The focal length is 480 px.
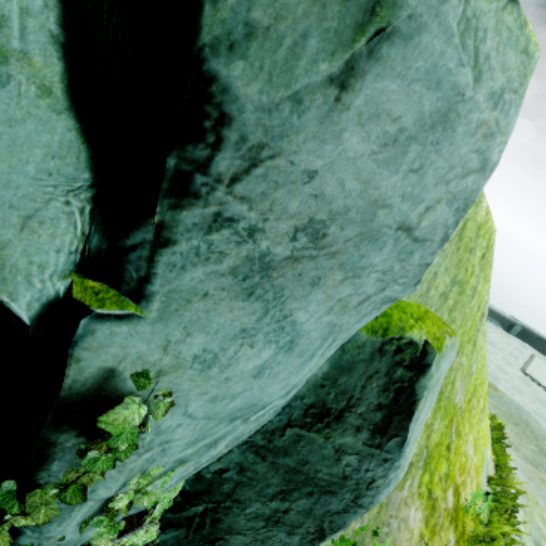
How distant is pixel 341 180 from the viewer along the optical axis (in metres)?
2.08

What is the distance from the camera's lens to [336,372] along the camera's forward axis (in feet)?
10.6

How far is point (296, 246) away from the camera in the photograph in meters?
2.19

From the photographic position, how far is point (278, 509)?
136 inches

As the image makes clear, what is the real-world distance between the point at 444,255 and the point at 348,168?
369cm

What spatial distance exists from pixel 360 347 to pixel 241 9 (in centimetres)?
218

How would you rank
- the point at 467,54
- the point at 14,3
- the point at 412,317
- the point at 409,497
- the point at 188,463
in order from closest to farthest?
1. the point at 14,3
2. the point at 467,54
3. the point at 188,463
4. the point at 412,317
5. the point at 409,497

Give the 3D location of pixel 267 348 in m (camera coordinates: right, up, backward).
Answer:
(-0.03, -0.40, -2.48)

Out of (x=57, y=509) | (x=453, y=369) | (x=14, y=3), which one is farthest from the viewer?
(x=453, y=369)

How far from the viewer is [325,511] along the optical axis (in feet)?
11.3

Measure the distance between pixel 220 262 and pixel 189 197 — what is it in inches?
13.0

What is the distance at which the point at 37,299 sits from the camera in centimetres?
195

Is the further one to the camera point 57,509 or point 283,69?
point 57,509

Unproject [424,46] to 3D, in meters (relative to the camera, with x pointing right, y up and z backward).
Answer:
(0.59, 0.87, -1.90)

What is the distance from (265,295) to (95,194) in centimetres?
88

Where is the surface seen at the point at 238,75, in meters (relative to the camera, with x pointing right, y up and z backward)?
(-0.12, 0.71, -1.74)

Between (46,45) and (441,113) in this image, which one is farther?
(441,113)

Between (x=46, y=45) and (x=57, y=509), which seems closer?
(x=46, y=45)

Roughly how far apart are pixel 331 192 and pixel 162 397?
1.20 meters

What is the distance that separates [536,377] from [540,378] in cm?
44

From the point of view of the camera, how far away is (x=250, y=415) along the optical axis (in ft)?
9.56

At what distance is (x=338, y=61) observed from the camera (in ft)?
5.89

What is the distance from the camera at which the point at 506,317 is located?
92.3 ft
